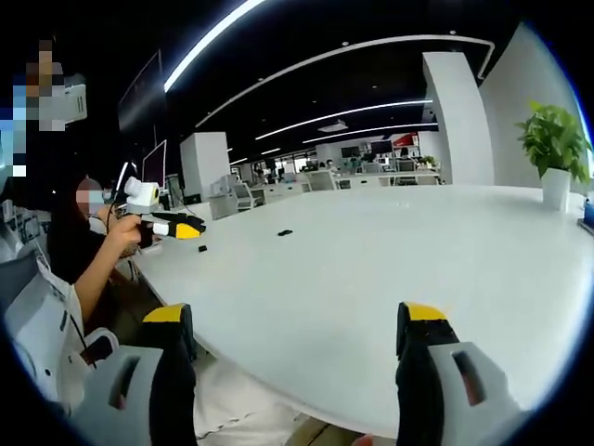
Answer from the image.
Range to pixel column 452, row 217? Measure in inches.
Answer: roughly 14.8 inches
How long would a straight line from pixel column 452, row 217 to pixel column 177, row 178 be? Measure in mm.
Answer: roughly 5375 millimeters
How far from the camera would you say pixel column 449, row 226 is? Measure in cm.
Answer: roughly 33.4 centimeters
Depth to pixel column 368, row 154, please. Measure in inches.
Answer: roughly 189.2 inches
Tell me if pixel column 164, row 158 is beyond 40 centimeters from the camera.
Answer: yes
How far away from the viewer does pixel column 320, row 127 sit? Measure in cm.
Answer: roughly 473.5 centimeters
